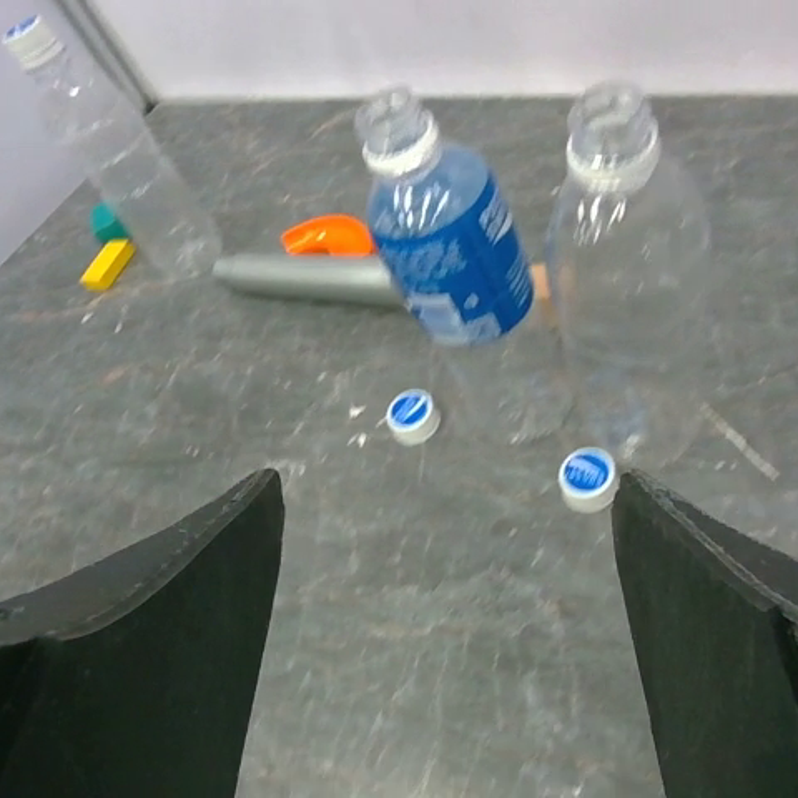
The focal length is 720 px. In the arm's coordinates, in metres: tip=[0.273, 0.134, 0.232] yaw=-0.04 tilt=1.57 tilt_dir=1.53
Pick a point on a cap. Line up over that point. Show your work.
Cap: at (589, 481)
Where the gripper would land: (593, 743)
Offset right in the picture ≈ 0.014 m
Offset up in the picture ≈ 0.124 m
Picture right, in the arm's axes = (cos(yaw), sin(yaw)) = (cos(-0.04), sin(-0.04)) = (0.999, -0.040)
Picture up, in the arm's axes = (-sin(yaw), cos(yaw)) = (0.040, 0.999)
Move = offset right · picture right + offset up · picture up = 0.014 · (0.999, -0.040) + 0.124 · (0.040, 0.999) = (0.019, 0.123) m
Target = tip + move = (0.273, 0.134) + (0.019, 0.123) = (0.292, 0.257) m
Length of the move = √(0.019² + 0.123²) = 0.124 m
Lined up already (within 0.02 m)? 0.124 ≥ 0.02, so no
